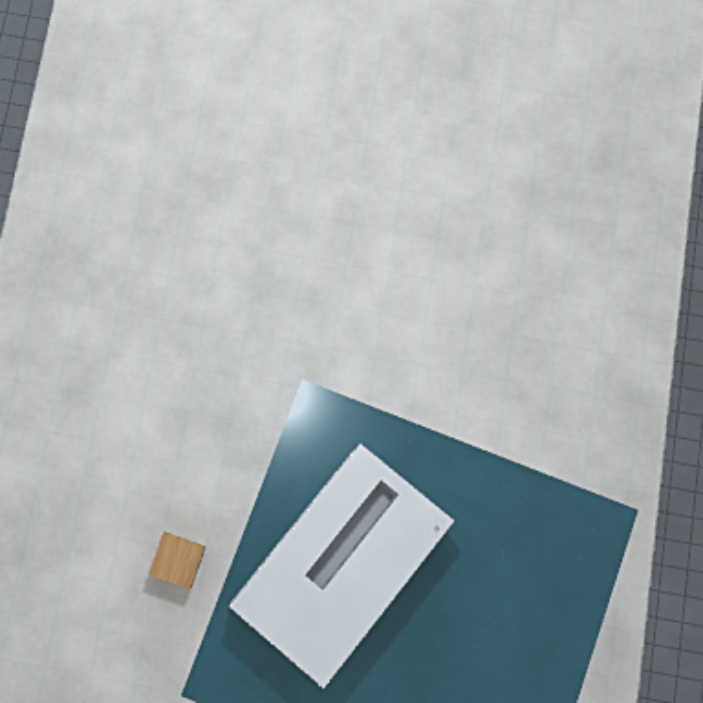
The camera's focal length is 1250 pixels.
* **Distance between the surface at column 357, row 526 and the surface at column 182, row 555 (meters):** 0.15m
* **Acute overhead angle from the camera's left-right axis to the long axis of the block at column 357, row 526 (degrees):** 51 deg
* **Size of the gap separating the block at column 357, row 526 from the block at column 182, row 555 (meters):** 0.04m
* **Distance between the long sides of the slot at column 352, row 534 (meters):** 0.02m
